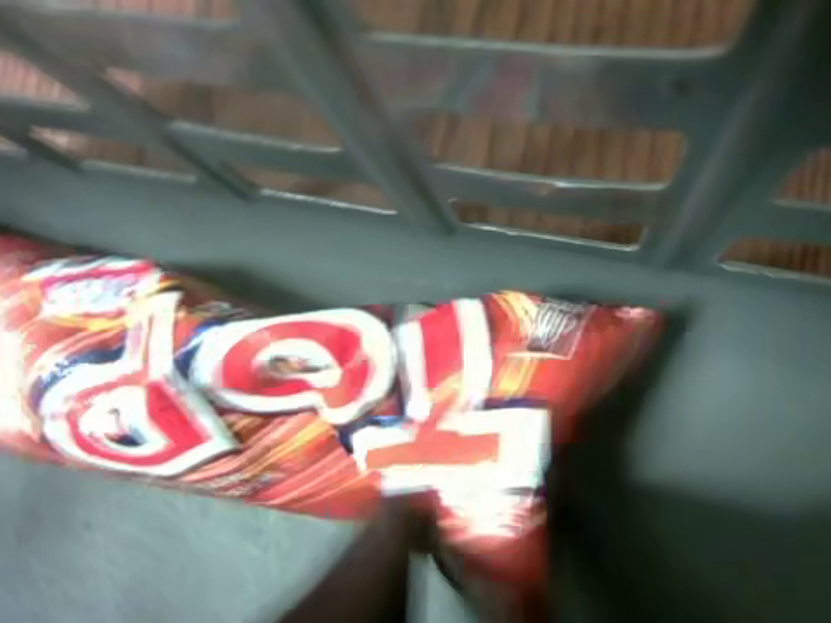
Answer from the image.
[INFO] the crinkled reddish-brown foil packet located at 89,366 distance (gripper tips): 6.4 cm
